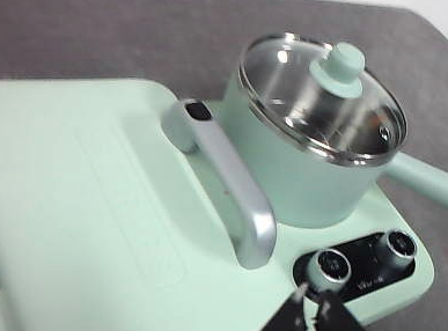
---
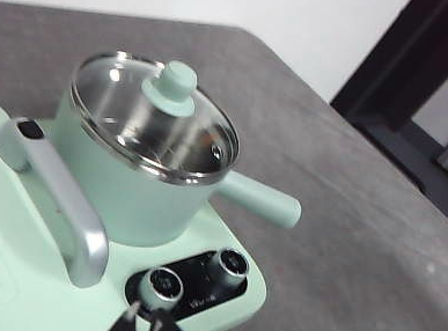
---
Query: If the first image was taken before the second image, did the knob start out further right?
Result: Yes
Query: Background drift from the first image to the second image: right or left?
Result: Left
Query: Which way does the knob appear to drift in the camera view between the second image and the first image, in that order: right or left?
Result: Right
